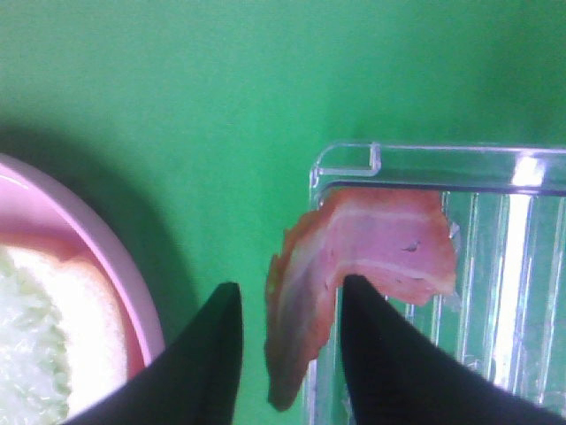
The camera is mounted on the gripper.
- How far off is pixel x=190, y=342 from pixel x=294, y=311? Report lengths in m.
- about 0.03 m
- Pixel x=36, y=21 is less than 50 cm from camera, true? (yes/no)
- yes
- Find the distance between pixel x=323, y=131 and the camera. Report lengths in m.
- about 0.19 m
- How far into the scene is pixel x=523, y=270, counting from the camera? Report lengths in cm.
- about 19 cm
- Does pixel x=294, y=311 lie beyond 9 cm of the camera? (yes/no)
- yes
